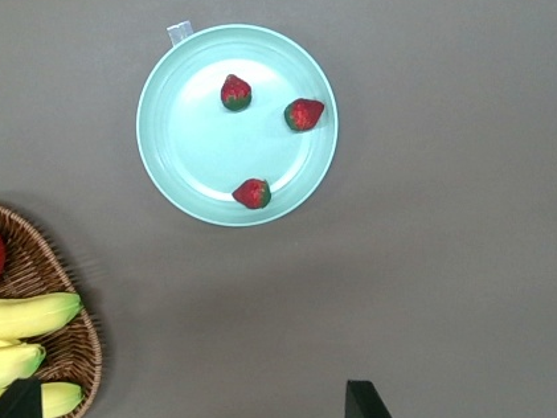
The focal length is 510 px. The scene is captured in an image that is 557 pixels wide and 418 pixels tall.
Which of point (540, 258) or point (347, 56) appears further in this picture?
point (540, 258)

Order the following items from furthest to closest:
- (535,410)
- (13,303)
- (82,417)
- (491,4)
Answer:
(535,410)
(82,417)
(491,4)
(13,303)

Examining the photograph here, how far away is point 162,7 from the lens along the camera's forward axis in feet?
1.635

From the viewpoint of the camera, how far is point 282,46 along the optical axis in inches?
19.62

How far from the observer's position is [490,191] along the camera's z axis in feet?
1.834

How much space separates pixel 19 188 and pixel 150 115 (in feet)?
0.541

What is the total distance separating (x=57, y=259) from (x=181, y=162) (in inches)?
6.38

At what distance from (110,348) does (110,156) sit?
8.34 inches

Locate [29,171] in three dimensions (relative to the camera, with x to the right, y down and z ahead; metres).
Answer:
(-0.261, -0.039, 0.514)

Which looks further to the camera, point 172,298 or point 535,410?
point 535,410

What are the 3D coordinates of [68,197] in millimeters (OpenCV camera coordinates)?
(-222, -12, 522)

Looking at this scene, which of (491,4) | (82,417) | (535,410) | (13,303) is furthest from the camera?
(535,410)

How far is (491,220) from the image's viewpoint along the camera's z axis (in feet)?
1.852

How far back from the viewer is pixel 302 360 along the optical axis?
574 millimetres

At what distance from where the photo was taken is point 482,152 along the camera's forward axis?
0.551m

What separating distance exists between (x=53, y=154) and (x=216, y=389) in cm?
31.2

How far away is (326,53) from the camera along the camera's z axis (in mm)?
521

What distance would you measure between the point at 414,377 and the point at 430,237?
0.159 meters

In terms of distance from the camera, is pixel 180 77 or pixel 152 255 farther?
pixel 152 255

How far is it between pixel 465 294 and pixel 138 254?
35.5 centimetres

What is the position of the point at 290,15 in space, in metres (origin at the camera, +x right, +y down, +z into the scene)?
(0.011, -0.194, 0.511)

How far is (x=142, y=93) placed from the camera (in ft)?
1.585

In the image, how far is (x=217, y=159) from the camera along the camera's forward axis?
52.3 centimetres
